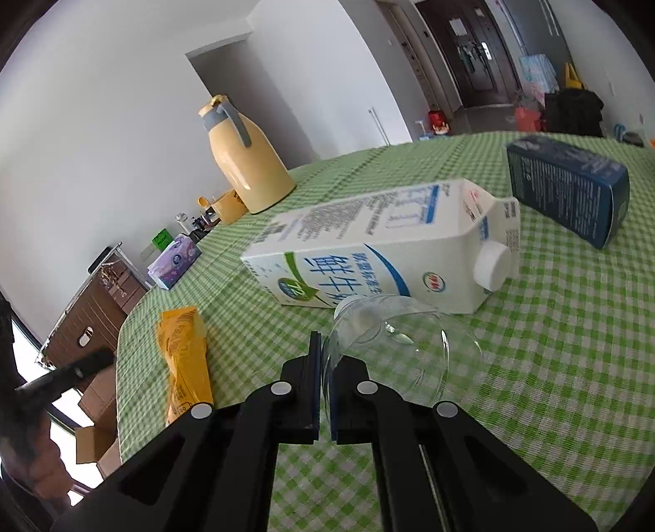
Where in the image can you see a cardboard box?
[94,442]

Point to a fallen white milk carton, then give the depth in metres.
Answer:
(388, 247), 0.151 metres

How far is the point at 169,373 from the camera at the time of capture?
0.28 m

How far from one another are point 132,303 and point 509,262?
7.370 feet

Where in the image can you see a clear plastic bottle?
(401, 342)

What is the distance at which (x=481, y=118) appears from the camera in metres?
2.64

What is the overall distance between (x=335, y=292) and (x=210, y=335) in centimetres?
19.4

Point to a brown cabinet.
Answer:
(98, 296)

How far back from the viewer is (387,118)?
2.44m

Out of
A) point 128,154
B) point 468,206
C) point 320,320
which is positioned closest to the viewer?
point 468,206

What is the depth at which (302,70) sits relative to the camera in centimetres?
249.3

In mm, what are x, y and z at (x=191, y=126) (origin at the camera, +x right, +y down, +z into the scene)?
(-1466, -1526, 2188)

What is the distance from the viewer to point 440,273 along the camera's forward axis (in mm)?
146

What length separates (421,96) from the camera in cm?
252.6

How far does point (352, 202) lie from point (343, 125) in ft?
10.36

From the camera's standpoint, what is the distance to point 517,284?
0.15 metres

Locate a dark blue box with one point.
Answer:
(567, 193)

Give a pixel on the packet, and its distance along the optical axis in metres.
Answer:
(185, 359), 0.215 metres

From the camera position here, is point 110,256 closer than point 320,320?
No

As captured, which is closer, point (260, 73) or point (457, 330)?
point (457, 330)

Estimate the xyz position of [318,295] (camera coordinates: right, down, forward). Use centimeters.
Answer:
(-0.8, 2.6, 22.6)

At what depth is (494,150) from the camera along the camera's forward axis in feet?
1.04

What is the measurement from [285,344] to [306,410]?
6.24 inches
